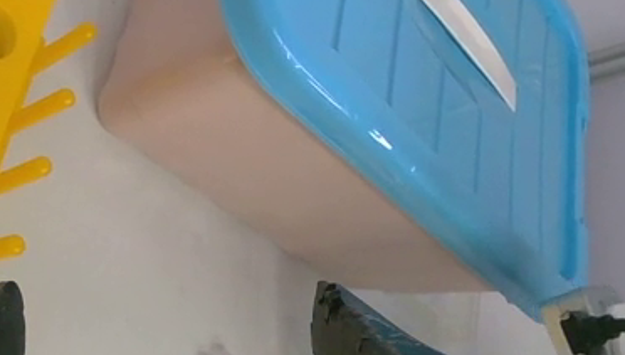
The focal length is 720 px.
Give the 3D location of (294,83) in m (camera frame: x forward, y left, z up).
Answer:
(0.286, 0.008, 0.036)

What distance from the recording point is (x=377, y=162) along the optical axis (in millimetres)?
323

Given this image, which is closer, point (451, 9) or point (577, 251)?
point (451, 9)

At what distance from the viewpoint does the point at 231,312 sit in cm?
44.2

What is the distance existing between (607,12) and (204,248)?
0.678 m

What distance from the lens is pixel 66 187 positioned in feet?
1.188

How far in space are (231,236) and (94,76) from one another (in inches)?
5.25

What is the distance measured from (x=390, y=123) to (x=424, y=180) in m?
0.033

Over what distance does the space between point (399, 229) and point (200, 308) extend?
0.405 ft

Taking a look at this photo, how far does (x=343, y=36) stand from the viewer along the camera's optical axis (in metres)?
0.322

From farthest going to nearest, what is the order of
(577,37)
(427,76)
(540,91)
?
(577,37) > (540,91) > (427,76)

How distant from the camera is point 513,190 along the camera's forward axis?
1.424ft

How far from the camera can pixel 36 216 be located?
344mm

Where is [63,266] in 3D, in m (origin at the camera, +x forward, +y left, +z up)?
(0.351, 0.127, -0.045)

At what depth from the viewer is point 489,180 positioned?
408mm

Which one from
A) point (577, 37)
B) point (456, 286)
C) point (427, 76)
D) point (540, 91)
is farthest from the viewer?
point (577, 37)

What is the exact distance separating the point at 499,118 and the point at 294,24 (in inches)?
7.52

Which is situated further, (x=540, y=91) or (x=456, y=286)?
(x=540, y=91)

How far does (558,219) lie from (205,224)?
0.716ft

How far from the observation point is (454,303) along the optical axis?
0.667 m

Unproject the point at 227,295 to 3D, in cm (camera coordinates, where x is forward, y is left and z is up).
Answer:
(44.4, 5.3, -7.3)

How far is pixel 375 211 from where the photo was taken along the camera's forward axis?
15.54 inches

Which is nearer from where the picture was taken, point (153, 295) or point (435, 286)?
point (153, 295)
